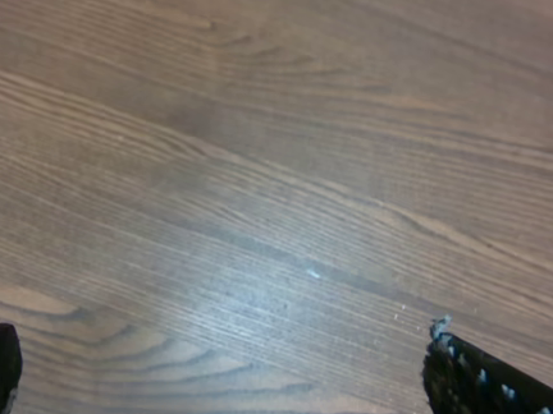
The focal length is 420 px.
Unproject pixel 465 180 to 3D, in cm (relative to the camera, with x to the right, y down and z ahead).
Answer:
(17.4, -2.5, 40.8)

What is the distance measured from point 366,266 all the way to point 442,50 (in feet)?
0.829

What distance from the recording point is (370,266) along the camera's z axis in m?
0.358

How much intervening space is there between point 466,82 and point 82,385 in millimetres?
447

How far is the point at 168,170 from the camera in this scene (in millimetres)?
337

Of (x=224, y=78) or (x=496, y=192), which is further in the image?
(x=496, y=192)

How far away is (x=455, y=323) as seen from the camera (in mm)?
362

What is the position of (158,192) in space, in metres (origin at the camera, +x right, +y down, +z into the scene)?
(-0.096, -0.012, 0.329)

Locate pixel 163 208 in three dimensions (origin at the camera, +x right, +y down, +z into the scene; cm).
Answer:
(-9.1, 0.2, 32.6)

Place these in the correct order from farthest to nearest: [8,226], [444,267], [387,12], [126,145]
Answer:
[387,12], [444,267], [126,145], [8,226]

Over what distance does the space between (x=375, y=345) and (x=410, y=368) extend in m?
0.032

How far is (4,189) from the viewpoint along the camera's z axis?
0.298 metres

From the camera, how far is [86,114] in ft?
1.092

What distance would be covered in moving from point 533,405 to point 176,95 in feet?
1.125

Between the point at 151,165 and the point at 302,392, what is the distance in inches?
8.38

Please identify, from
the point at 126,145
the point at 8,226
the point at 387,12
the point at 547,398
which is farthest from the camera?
the point at 387,12

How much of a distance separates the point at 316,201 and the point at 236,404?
173mm

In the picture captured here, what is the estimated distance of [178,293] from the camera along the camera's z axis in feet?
1.019

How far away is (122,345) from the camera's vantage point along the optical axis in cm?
28.9

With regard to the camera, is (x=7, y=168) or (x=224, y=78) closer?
(x=7, y=168)

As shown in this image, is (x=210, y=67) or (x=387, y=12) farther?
(x=387, y=12)

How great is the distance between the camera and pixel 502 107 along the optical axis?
0.447 m

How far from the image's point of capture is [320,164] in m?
0.375
